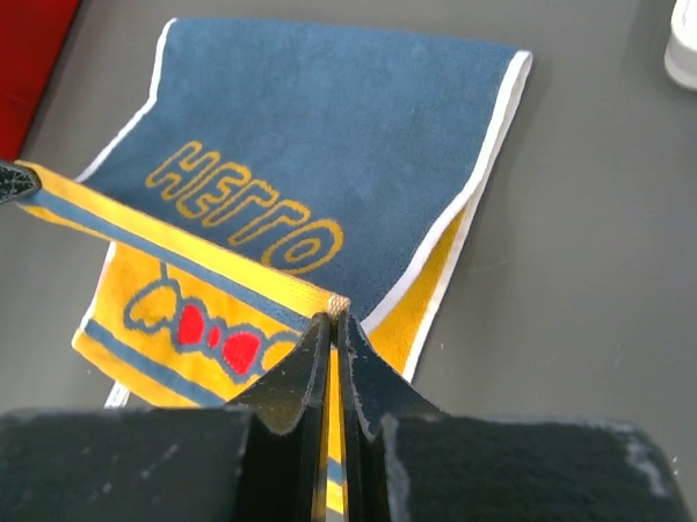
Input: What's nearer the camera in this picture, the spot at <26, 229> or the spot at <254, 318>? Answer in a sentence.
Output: It looks like the spot at <254, 318> is nearer.
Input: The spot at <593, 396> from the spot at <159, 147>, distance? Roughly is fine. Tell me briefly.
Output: About 31 centimeters apart.
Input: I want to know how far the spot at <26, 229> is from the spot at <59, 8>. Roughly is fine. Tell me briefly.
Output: Somewhere around 20 centimeters.
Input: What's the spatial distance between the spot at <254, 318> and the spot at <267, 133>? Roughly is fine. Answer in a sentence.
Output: They're about 12 centimeters apart.
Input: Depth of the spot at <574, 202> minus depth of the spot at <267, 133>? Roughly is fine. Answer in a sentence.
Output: That's about -7 centimeters.
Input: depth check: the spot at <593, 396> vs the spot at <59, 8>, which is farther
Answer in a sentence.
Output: It's the spot at <59, 8>.
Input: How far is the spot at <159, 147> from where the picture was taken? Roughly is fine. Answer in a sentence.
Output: That's 32 centimeters.
